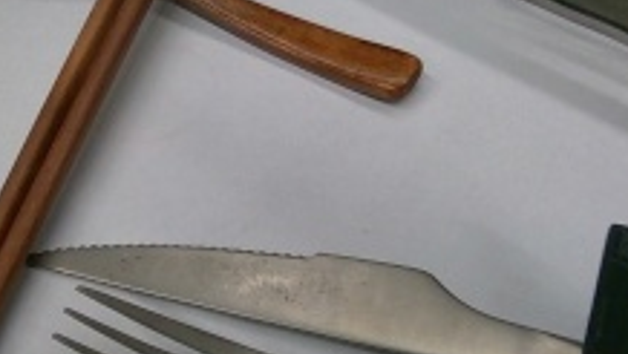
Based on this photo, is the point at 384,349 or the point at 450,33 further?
the point at 450,33

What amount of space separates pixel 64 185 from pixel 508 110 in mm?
119

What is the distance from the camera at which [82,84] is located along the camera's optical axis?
164 mm

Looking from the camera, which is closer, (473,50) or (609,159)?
(609,159)

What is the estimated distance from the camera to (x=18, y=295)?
0.460ft

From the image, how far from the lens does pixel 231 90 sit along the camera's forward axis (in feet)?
0.591

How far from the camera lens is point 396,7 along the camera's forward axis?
201 mm

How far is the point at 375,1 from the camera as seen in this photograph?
20.3 cm

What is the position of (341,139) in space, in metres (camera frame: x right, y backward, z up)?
(0.007, -0.169, 0.010)

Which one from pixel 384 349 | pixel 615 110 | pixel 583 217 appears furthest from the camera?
pixel 615 110

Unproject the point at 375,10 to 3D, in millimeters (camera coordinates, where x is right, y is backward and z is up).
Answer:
(18, -201, 52)

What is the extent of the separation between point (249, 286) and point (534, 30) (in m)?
0.115

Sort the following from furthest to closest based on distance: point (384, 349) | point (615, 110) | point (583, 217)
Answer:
1. point (615, 110)
2. point (583, 217)
3. point (384, 349)

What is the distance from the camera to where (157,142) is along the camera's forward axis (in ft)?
0.553

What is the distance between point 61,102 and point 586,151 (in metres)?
0.134

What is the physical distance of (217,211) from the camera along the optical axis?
6.09 inches

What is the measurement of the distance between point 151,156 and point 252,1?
0.200 ft

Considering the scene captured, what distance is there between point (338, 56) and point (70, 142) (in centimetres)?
7.7

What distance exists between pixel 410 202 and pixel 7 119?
0.385 ft

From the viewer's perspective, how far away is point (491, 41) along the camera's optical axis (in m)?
0.191

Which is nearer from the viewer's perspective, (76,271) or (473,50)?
(76,271)

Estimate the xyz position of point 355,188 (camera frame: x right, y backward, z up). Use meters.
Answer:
(0.010, -0.159, -0.003)

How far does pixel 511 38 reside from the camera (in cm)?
19.2
